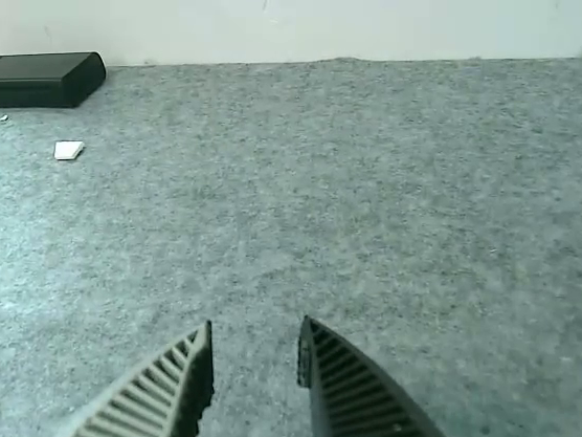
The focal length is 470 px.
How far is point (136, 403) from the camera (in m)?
0.10
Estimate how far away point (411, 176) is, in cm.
26.7
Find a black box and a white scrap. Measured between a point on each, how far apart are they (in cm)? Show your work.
Black box: pixel (27, 79), depth ≈ 38.5 cm
White scrap: pixel (67, 150), depth ≈ 32.8 cm
Gap across the image ≈ 8.7 cm
Depth gap = 38.5 - 32.8 = 5.7 cm
Total distance = √(gap across the image² + depth gap²) = √(8.7² + 5.7²) = 10.4 cm
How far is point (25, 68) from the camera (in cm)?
40.1
